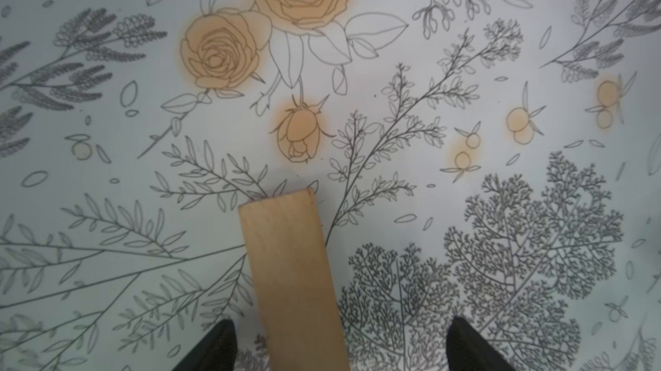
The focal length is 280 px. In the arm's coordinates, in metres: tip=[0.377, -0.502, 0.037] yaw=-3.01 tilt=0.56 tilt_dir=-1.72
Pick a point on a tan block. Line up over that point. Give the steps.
Tan block: at (299, 301)
Going straight down, the gripper lands at: (337, 331)
Error right in the picture ≈ -0.013 m
Error up in the picture ≈ 0.012 m
Picture right, in the arm's axes = (cos(yaw), sin(yaw)) = (cos(-3.01), sin(-3.01)) = (-0.991, -0.131)
Picture up, in the arm's axes = (-sin(yaw), cos(yaw)) = (0.131, -0.991)
Move = error right × picture right + error up × picture up = -0.013 × (-0.991, -0.131) + 0.012 × (0.131, -0.991) = (0.014, -0.010) m
Goal = tip + move = (0.377, -0.502) + (0.014, -0.010) = (0.391, -0.512) m
Distance to move = √(0.014² + (-0.010)²) = 0.017 m
Lined up already (within 0.02 m)? 0.017 < 0.02, so yes
